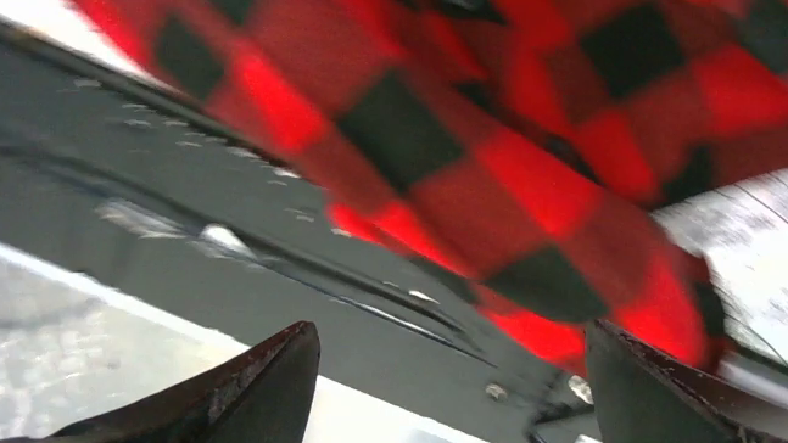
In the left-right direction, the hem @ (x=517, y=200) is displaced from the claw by 23 millimetres right.
